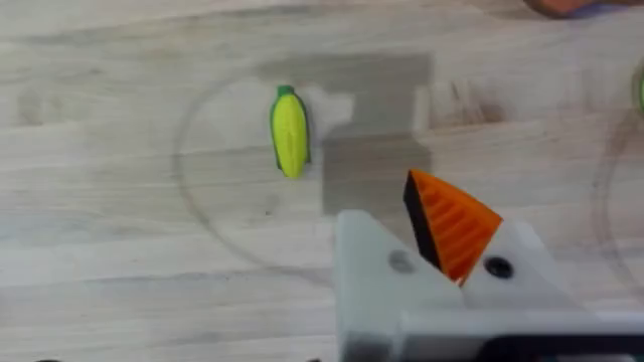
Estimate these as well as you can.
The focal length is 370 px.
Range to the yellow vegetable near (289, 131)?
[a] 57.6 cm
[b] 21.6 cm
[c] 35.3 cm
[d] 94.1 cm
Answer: c
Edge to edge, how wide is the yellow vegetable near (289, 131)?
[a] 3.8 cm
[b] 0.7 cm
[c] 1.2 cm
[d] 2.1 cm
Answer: a
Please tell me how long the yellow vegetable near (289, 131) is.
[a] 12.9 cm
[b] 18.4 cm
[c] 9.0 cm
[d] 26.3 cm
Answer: c
